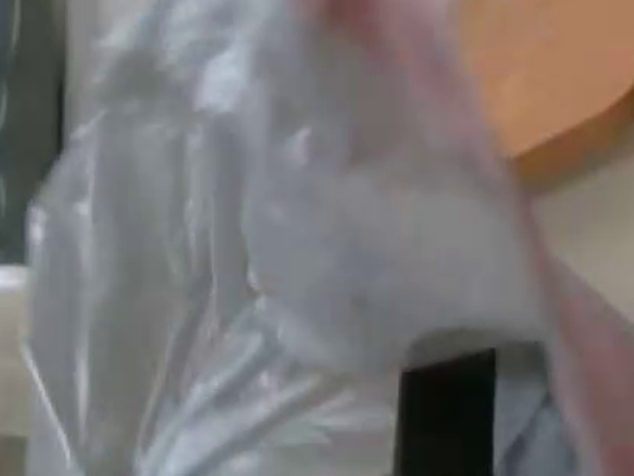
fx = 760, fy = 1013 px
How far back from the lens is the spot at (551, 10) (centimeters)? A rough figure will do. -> Roughly 52 centimeters from the viewpoint.
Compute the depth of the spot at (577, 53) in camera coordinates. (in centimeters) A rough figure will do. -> About 42 centimeters.
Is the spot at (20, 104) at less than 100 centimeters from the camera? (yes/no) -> yes
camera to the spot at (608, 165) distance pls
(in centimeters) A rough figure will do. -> 38 centimeters.
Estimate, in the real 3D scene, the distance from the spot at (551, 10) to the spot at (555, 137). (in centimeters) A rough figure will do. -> They're about 17 centimeters apart.
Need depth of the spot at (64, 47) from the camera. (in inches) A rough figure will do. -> Around 32 inches.
